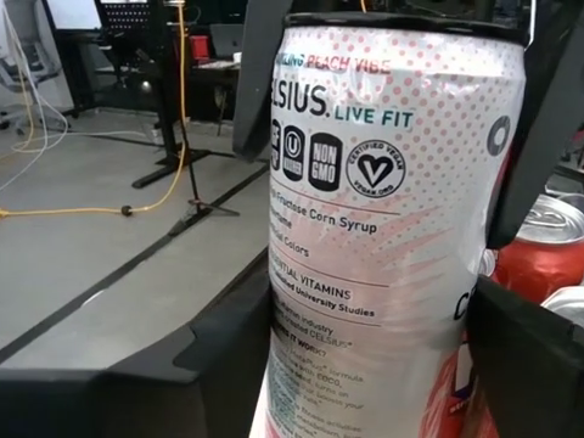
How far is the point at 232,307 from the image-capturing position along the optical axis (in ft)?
0.275

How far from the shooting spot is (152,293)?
5.836 feet

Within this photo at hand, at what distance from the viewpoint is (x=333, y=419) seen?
0.091 metres

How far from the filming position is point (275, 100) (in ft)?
0.267

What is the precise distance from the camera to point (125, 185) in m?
2.817

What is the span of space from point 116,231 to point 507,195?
2.430 metres

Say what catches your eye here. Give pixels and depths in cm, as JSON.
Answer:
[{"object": "tall white-and-pink can", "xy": [381, 243], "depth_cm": 7.4}]

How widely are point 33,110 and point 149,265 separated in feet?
9.139

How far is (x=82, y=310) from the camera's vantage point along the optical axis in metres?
1.713

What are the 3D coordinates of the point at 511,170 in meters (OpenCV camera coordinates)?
(0.052, -0.011, 0.089)

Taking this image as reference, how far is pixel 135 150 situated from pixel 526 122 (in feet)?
11.993

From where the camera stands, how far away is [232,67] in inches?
84.28

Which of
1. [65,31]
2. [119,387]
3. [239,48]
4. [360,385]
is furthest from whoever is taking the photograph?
[65,31]

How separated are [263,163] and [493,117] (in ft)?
10.016

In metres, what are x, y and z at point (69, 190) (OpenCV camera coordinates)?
(-1.499, -0.193, 2.789)

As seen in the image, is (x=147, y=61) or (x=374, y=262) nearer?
(x=374, y=262)

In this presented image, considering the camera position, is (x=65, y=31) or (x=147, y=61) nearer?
(x=147, y=61)

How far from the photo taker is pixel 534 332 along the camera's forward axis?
6.7cm
